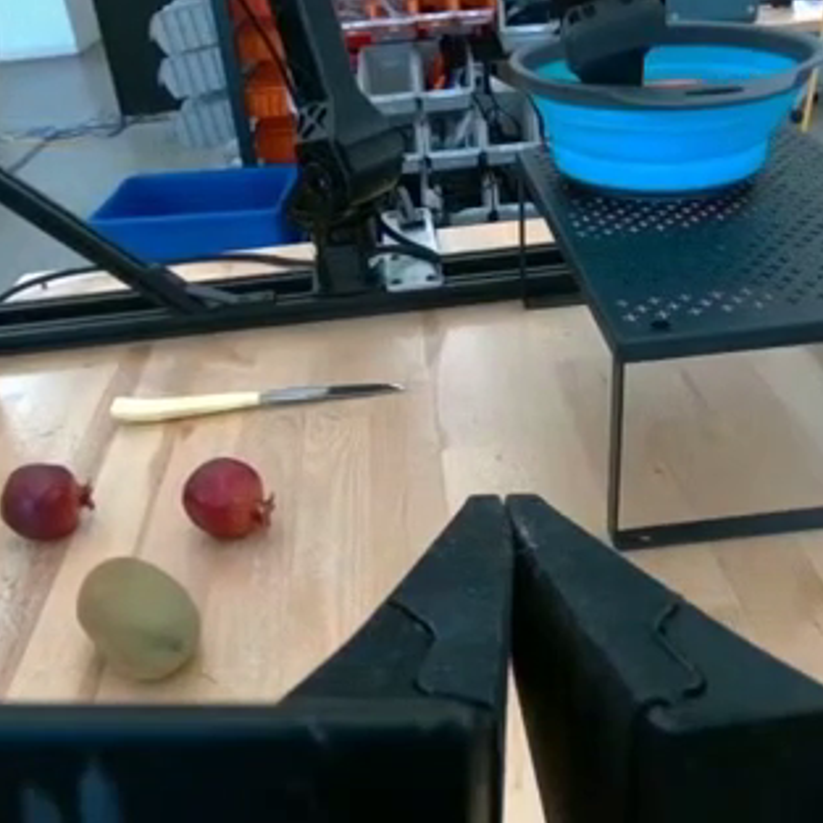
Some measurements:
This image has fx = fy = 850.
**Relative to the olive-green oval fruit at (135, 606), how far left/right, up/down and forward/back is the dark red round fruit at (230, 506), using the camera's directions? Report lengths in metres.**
0.029 to the right, 0.037 up, 0.082 forward

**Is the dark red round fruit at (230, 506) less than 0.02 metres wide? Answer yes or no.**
no

